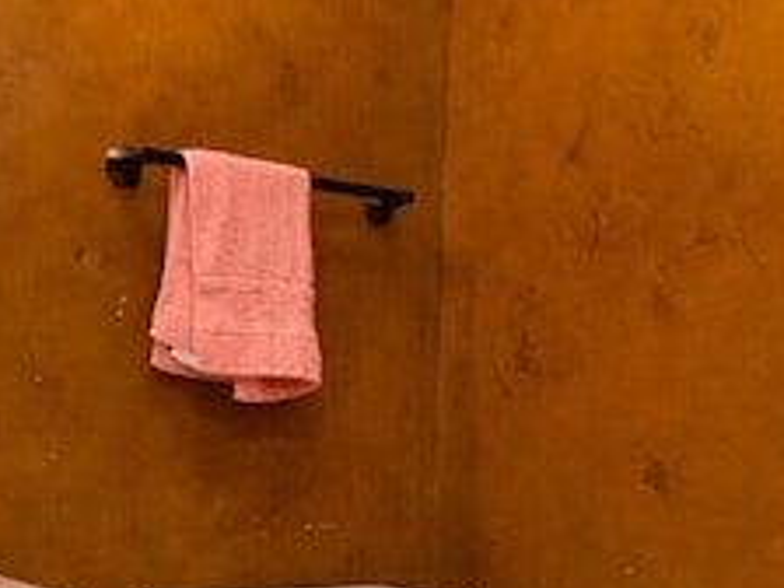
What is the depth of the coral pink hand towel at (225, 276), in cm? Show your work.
Edges: (237, 155), (237, 402)
Real size: about 38.0 cm
Size in pixels = 402 - 155 = 247 px
Focal length: about 1180 px
Depth = focal length * real size / size in pixels = 1180 * 38.0 / 247 = 181.5 cm
